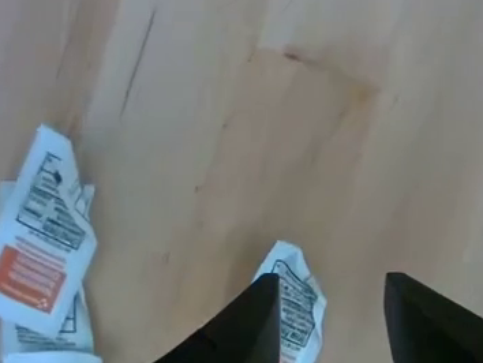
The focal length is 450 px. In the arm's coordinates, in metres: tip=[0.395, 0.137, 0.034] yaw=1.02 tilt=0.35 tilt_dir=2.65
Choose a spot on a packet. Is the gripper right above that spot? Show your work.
Packet: pixel (292, 336)
Spot straight below the gripper: (334, 277)
Gap right in the picture: about -0.014 m
Gap up in the picture: about -0.020 m
Picture right, in the arm's axes = (cos(yaw), sin(yaw)) = (cos(1.02), sin(1.02)) = (0.523, 0.852)
Picture up, in the arm's axes = (-sin(yaw), cos(yaw)) = (-0.852, 0.523)
Move = gap right * picture right + gap up * picture up = -0.014 * (0.523, 0.852) + (-0.020) * (-0.852, 0.523) = (0.010, -0.022) m
New position = tip + move = (0.395, 0.137) + (0.010, -0.022) = (0.405, 0.115) m
Length of the move = sqrt(0.010^2 + (-0.022)^2) = 0.024 m
Lined up (within 0.02 m)? 0.024 >= 0.02, so no
